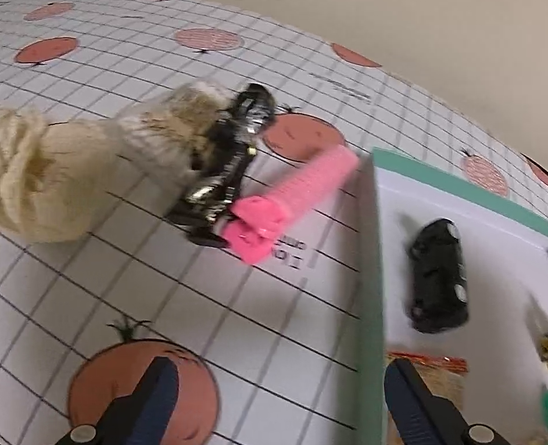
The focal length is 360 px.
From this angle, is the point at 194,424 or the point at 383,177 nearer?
the point at 194,424

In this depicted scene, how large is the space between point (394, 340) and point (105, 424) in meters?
0.160

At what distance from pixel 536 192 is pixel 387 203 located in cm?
25.5

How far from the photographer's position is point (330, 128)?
0.952ft

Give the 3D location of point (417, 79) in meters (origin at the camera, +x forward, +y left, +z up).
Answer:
(0.437, -0.194, 0.203)

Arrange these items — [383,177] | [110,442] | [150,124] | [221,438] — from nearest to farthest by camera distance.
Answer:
[110,442]
[221,438]
[150,124]
[383,177]

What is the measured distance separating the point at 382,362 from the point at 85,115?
0.258 metres

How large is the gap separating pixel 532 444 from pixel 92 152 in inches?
12.86

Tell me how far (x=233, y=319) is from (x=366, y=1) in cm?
43.4

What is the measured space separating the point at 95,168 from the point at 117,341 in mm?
92

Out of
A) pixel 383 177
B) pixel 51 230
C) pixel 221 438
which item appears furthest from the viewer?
pixel 383 177

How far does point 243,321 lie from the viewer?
17.2 cm

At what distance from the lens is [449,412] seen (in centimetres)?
7.3

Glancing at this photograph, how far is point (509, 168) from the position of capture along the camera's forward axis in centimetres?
35.3

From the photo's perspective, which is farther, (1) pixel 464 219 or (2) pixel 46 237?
(1) pixel 464 219

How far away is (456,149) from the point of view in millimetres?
332

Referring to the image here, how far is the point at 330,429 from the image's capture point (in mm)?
147

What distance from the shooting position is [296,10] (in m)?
0.427

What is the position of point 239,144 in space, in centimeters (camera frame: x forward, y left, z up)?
(18.8, 1.9, 4.2)

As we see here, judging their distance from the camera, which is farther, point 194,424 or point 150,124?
point 150,124

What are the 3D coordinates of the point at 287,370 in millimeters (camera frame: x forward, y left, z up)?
(162, -7, -71)

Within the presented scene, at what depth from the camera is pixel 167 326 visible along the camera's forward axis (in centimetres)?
16.1

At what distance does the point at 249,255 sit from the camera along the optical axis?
0.622 feet
